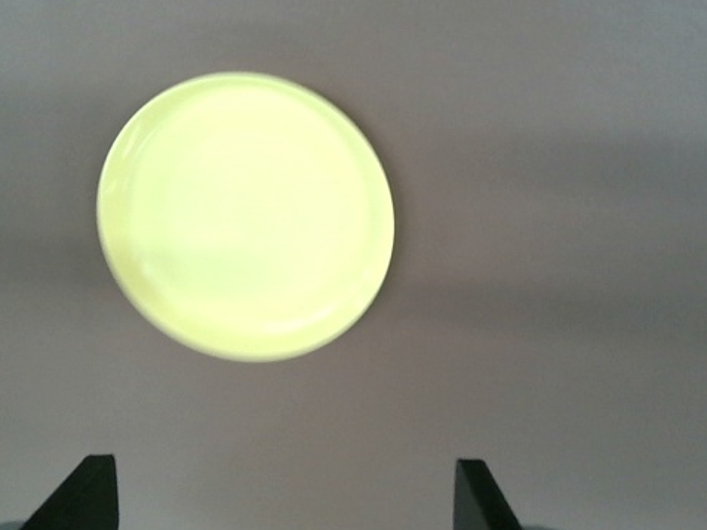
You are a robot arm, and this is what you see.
Is the yellow plate seen at (245, 202) to the gripper's left or to its right?
Answer: left
Does the robot need to move its hand up or down, as its camera sees things, to point at the yellow plate seen at (245, 202)?
Answer: up
Looking at this photo, what's the depth of the yellow plate seen at (245, 202)?
Answer: roughly 0.365 m
